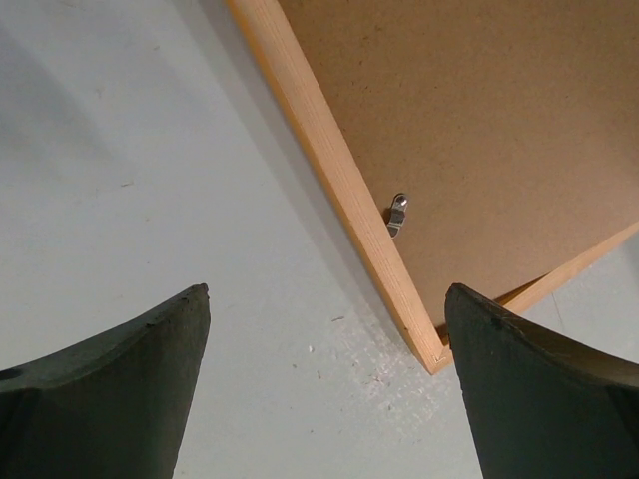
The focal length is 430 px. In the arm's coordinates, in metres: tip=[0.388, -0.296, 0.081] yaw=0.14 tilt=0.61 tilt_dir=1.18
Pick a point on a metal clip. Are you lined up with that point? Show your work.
Metal clip: at (395, 214)
Spot straight below the gripper: (280, 233)
Gap right in the image ≈ 0.059 m
Gap up in the image ≈ 0.007 m
Image right, in the arm's axes = (cos(yaw), sin(yaw)) = (cos(0.14), sin(0.14)) = (0.990, 0.140)
Image up, in the arm's axes = (-sin(yaw), cos(yaw)) = (-0.140, 0.990)
Move = gap right · image right + gap up · image up = 0.059 · (0.990, 0.140) + 0.007 · (-0.140, 0.990) = (0.057, 0.015) m
Target = tip + move = (0.388, -0.296) + (0.057, 0.015) = (0.445, -0.281) m
Length of the move = √(0.057² + 0.015²) = 0.059 m
Lined up (within 0.02 m)? 0.059 ≥ 0.02, so no
